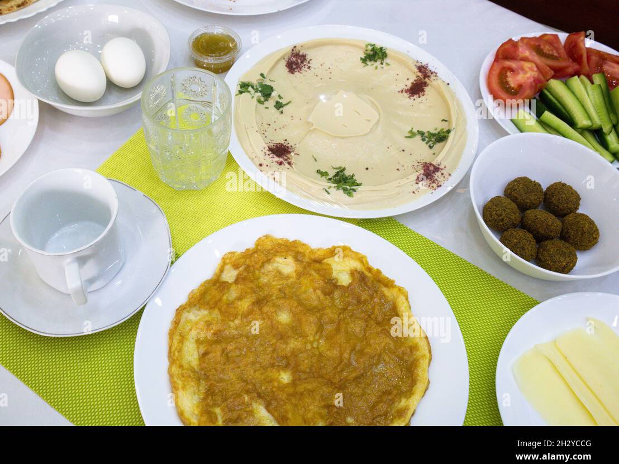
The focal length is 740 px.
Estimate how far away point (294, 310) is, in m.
0.591
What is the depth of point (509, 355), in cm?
56.7
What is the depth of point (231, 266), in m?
0.613
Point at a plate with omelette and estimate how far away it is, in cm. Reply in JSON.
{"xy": [299, 333], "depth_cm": 58.2}
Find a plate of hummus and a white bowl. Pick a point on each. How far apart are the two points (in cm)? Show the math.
Plate of hummus: at (350, 121), depth ≈ 71.0 cm
White bowl: at (91, 41), depth ≈ 77.3 cm
Difference in the image plane ≈ 27.7 cm
Depth difference = 77.3 - 71.0 = 6.3 cm
Distance = √(difference in the image plane² + depth difference²) = √(27.7² + 6.3²) = 28.4 cm
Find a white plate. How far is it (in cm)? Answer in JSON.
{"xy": [314, 234], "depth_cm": 62.9}
